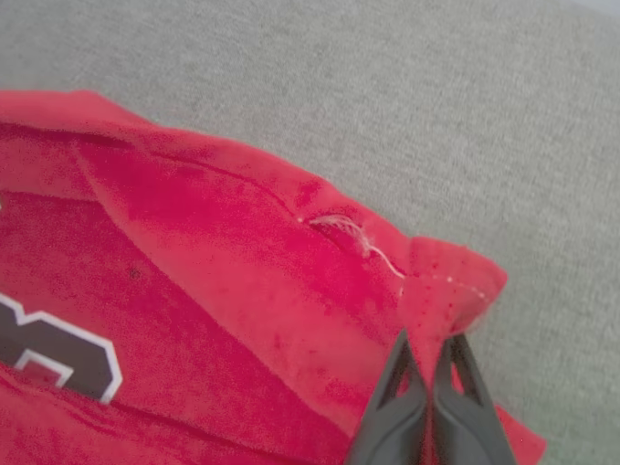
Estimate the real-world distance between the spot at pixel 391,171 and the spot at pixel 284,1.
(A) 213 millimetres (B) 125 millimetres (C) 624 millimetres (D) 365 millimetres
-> (B)
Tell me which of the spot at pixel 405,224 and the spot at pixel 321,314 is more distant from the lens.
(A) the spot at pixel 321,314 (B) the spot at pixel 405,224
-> (B)
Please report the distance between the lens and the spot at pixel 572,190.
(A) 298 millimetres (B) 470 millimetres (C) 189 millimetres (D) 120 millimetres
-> (C)
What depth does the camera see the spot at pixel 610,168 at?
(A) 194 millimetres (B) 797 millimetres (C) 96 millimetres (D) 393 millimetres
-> (A)
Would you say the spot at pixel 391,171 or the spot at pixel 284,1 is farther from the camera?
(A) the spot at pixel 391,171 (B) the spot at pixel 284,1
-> (B)
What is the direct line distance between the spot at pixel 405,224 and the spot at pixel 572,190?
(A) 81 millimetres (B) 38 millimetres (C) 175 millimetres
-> (A)
